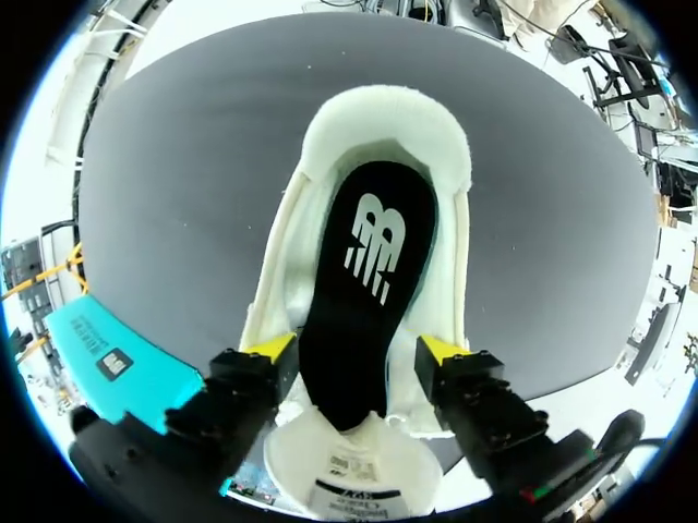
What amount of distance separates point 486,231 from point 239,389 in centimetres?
19.0

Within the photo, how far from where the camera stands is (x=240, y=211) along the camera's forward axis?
0.17 metres

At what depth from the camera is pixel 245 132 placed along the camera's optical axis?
6.06 inches

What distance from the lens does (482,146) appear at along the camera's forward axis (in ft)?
0.48

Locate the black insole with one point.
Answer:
(366, 284)

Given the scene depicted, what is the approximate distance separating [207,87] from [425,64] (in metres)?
0.20

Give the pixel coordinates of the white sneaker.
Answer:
[382, 119]

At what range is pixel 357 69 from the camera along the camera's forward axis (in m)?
0.14

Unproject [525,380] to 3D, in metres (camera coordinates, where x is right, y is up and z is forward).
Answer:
(0.217, -0.158, 0.199)

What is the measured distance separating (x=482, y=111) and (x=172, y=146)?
0.947ft

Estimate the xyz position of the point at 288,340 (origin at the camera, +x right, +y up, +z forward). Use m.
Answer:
(-0.029, -0.037, 0.094)

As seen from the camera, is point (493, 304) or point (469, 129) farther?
point (493, 304)

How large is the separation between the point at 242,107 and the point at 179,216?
0.12 m

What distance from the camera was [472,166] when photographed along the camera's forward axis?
0.15 meters

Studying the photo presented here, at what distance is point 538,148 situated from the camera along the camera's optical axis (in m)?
0.14

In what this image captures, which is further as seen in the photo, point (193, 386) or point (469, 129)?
point (193, 386)

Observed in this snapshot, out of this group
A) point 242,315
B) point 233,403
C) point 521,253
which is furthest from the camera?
point 242,315

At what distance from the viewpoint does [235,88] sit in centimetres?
14.4

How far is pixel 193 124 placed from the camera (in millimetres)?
152
